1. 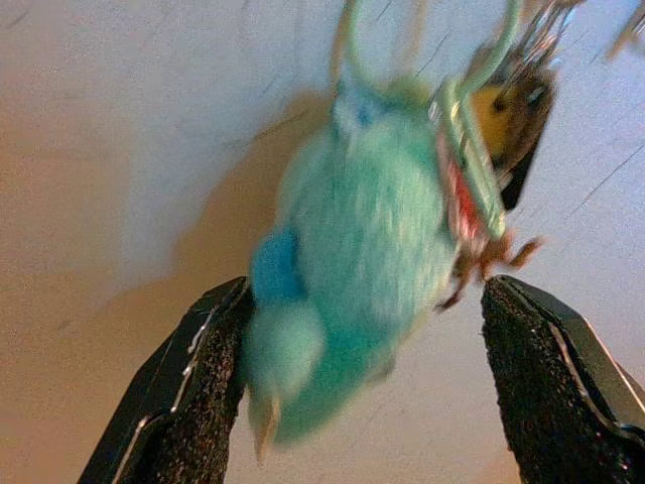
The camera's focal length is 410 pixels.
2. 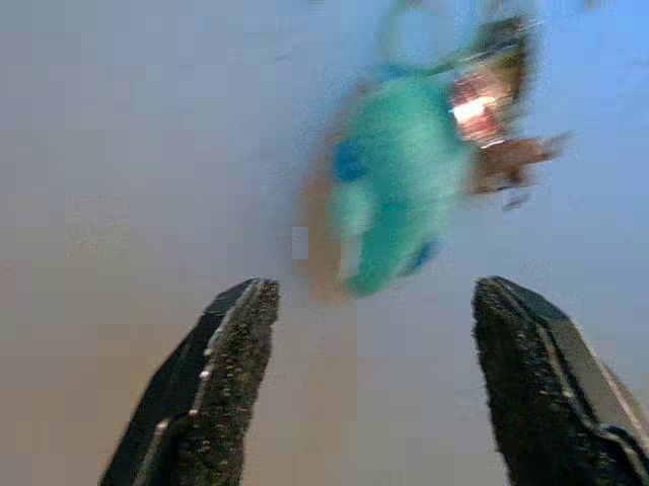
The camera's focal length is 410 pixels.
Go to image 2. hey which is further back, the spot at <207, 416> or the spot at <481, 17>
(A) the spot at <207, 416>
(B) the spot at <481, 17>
(B)
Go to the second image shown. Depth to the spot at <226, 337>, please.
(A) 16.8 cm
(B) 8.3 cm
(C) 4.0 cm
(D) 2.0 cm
(B)
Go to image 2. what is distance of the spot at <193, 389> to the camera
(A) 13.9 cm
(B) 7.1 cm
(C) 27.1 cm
(B)
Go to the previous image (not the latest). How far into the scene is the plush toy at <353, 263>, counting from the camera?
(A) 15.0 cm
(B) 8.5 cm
(B)
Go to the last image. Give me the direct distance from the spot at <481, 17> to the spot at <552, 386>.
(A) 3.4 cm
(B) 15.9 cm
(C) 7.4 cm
(B)
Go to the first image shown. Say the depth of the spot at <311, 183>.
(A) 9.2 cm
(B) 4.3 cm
(A)
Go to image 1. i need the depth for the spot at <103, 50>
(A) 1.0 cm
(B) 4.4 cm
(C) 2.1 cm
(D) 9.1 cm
(D)
